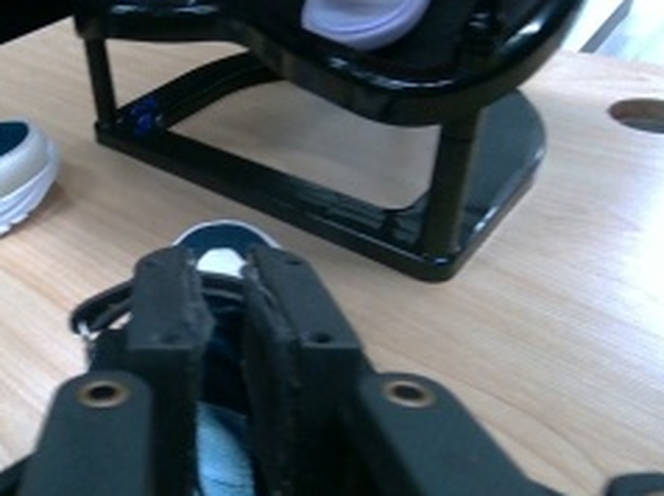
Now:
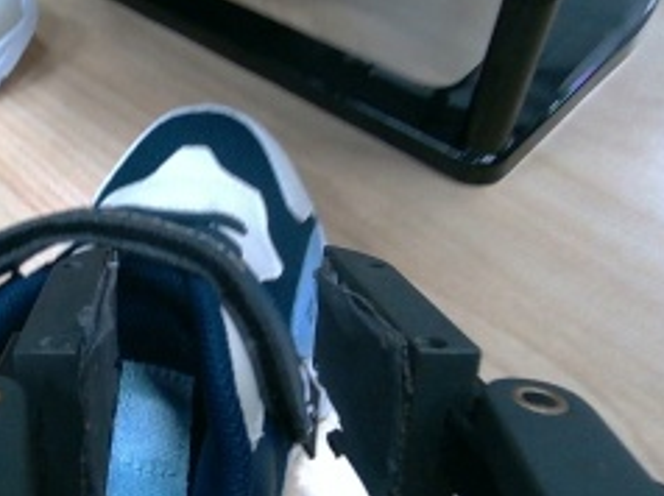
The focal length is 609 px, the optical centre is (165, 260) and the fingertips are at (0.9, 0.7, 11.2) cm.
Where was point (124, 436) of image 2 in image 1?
[201, 456]
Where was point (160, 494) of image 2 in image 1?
out of view
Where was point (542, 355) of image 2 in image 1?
[510, 405]
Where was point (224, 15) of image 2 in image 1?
[217, 160]
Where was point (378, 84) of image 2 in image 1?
[347, 210]
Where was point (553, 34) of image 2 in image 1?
[475, 170]
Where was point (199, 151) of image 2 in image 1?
[225, 252]
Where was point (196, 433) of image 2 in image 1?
[253, 456]
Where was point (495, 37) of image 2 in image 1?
[436, 170]
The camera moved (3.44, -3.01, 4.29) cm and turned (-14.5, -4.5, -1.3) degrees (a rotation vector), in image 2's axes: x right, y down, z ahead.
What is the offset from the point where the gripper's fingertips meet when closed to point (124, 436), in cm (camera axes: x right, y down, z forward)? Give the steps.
In image 1: (201, 456)
Lens distortion: small
Corrected for the turn = (201, 456) rotated by (14.5, 4.5, 1.3) degrees = (244, 298)
Parallax in y = 298 - 436 = -138 px
Pixels from centre = 298 - 260 = 38 px
Depth = (focal length * move down - pixels from centre * move ahead) / parallax = (609 * (-3.01) - 38 * 4.29) / (-138) = (-1833.09 - 163.02) / (-138) = -1996.11 / (-138) = 14.5 cm
Right of the camera = (x - centre x) * depth / focal length = (124 - 165) * 14.5 / 609 = -1.0 cm
Down from the camera = (y - centre y) * depth / focal length = (436 - 260) * 14.5 / 609 = 4.2 cm
From the fingertips = (right, down, depth) - fingertips = (-1.0, 4.2, 14.5) - (0.9, 0.7, 11.2) = (-1.9, 3.5, 3.3) cm
Is that point where the fingertips would close? no
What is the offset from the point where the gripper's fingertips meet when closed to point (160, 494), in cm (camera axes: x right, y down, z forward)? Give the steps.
In image 1: out of view, so can't triangulate
Estimated depth ~ 13.9 cm
Right of the camera = (x - centre x) * depth / focal length = (160 - 165) * 13.9 / 609 = -0.1 cm
Down from the camera = (y - centre y) * depth / focal length = (494 - 260) * 13.9 / 609 = 5.3 cm
From the fingertips = (right, down, depth) - fingertips = (-0.1, 5.3, 13.9) - (0.9, 0.7, 11.2) = (-1.0, 4.6, 2.7) cm
Is that point where the fingertips would close? no
